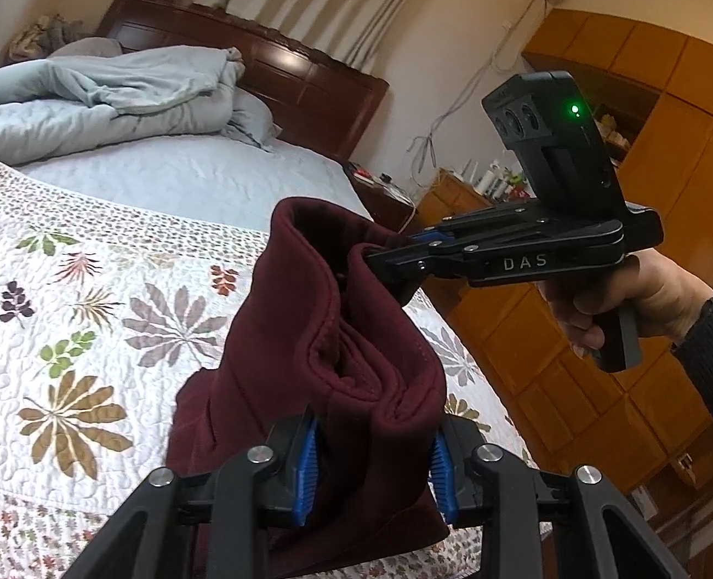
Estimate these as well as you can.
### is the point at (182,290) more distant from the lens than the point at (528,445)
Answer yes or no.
No.

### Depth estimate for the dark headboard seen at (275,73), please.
The dark headboard seen at (275,73) has a depth from the camera of 1.57 metres.

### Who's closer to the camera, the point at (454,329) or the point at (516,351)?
Of the point at (454,329) and the point at (516,351), the camera is closer to the point at (516,351).

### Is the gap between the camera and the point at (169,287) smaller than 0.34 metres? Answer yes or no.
No.

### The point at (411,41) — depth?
Relative to the camera, the point at (411,41) sits at a depth of 1.70 metres.

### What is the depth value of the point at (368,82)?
The point at (368,82) sits 1.76 metres from the camera.

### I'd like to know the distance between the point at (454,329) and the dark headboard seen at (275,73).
Between the point at (454,329) and the dark headboard seen at (275,73), the distance is 1.85 metres.

